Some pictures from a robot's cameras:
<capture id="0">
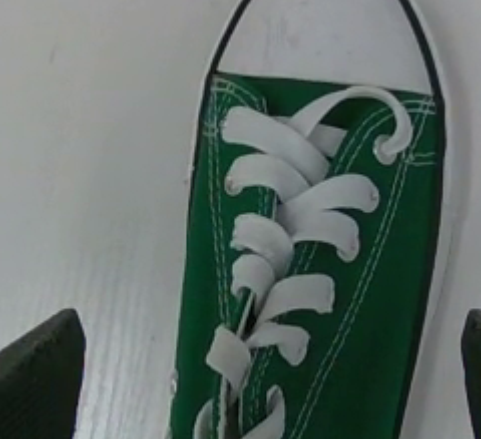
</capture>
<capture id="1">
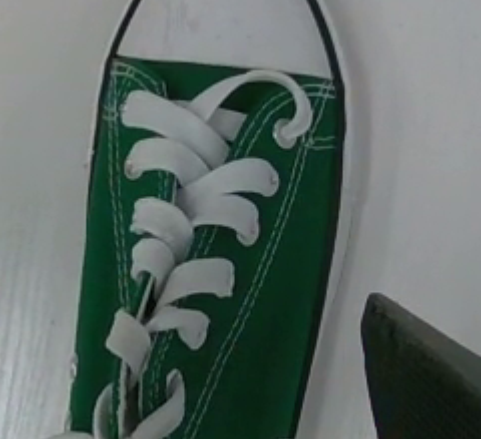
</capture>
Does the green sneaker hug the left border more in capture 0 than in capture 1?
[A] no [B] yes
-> [A]
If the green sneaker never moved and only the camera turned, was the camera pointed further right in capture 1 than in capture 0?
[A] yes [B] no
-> [A]
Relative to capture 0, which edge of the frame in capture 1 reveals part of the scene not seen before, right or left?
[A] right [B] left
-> [A]
